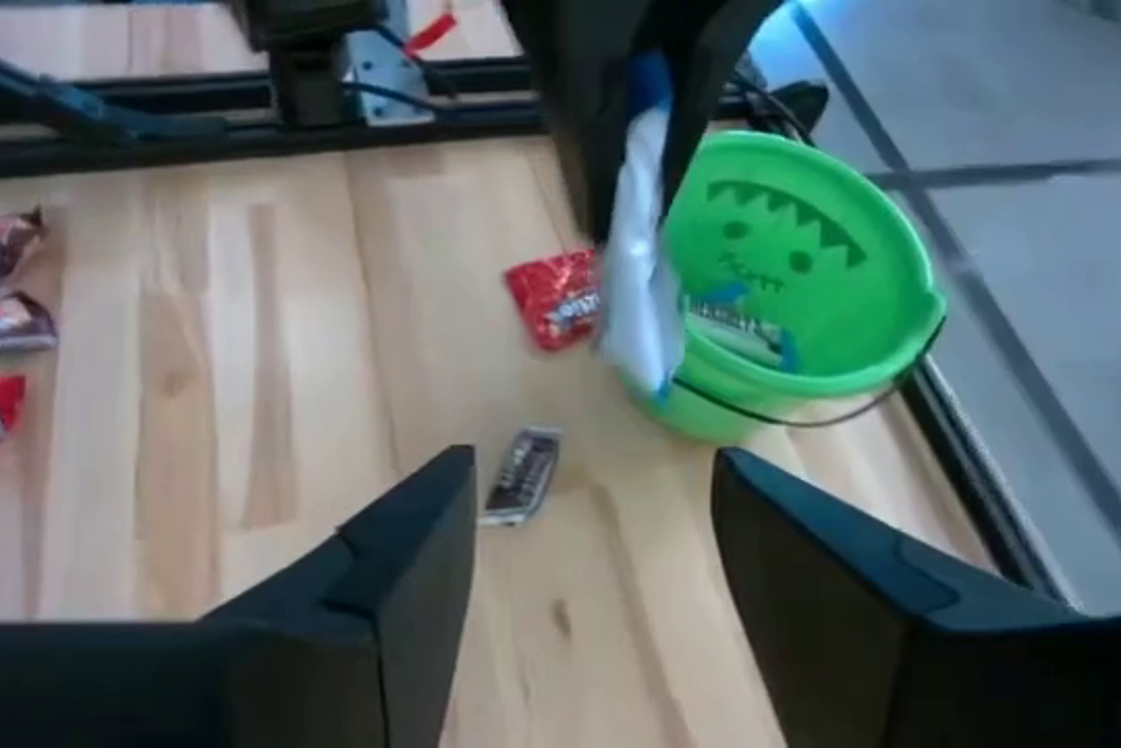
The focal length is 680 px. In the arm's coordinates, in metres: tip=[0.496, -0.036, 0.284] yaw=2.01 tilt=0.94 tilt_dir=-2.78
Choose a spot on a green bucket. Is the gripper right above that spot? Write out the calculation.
Green bucket: at (781, 227)
Where the gripper would land: (514, 703)
Gap right in the image ≈ 0.153 m
Gap up in the image ≈ 0.260 m
Image right, in the arm's axes = (cos(yaw), sin(yaw)) = (cos(2.01), sin(2.01)) = (-0.425, 0.905)
Image up, in the arm's axes = (-sin(yaw), cos(yaw)) = (-0.905, -0.425)
Move = gap right × image right + gap up × image up = 0.153 × (-0.425, 0.905) + 0.260 × (-0.905, -0.425) = (-0.300, 0.028) m
Target = tip + move = (0.496, -0.036) + (-0.300, 0.028) = (0.196, -0.008) m
Distance to move = √((-0.300)² + 0.028²) = 0.301 m
Lined up (within 0.02 m)? 0.301 ≥ 0.02, so no
